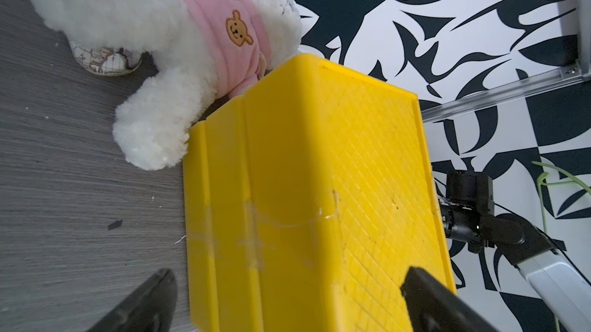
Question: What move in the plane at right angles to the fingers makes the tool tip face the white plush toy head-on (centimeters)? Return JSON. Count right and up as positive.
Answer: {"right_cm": -7.7, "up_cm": 7.2}

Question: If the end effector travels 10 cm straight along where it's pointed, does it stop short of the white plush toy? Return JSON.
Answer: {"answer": true}

